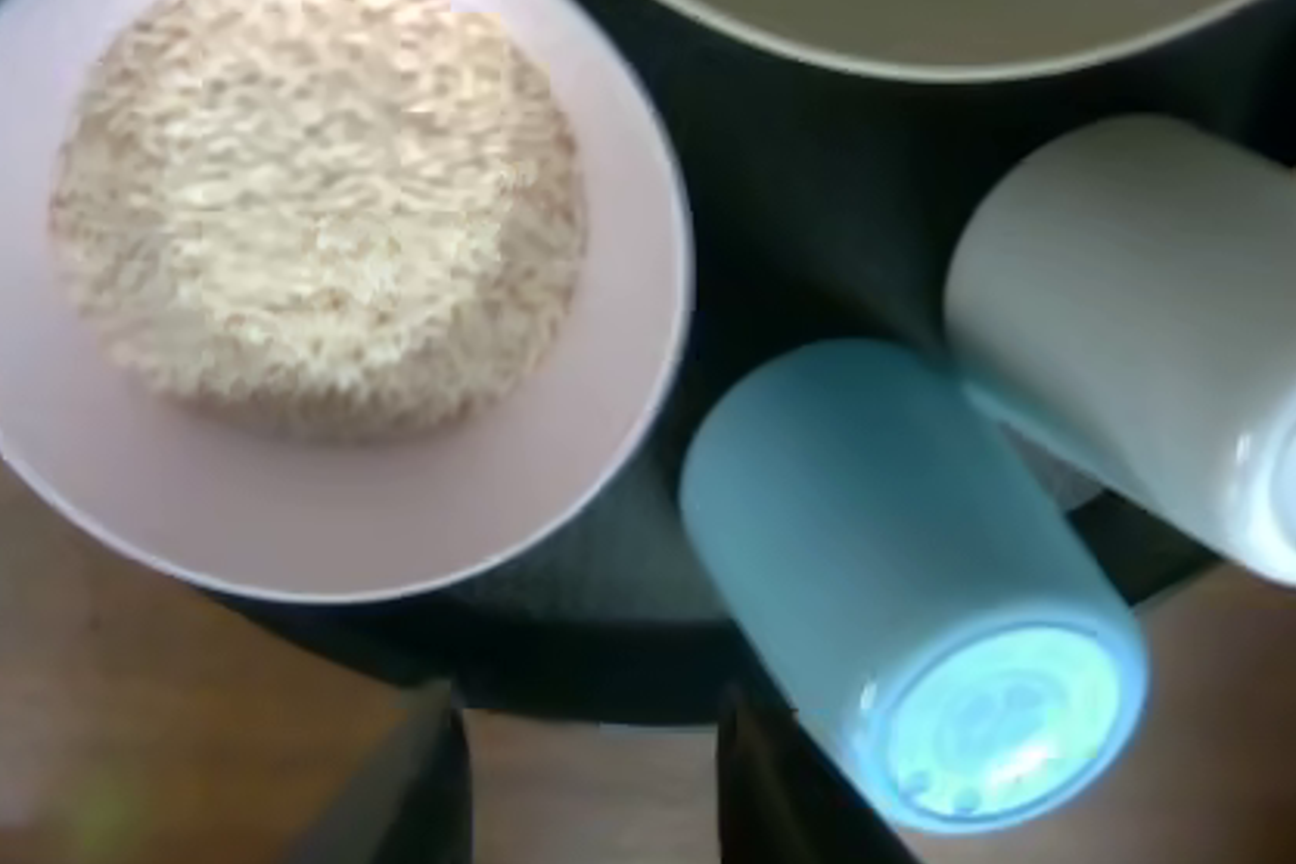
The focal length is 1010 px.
Question: Not the length, the width: how wide is the blue cup at [912, 588]?
A) 174 mm B) 63 mm C) 104 mm D) 289 mm
Answer: B)

Question: Length of the blue cup at [912, 588] (longest side)?
A) 48 mm B) 150 mm C) 70 mm D) 102 mm
Answer: D)

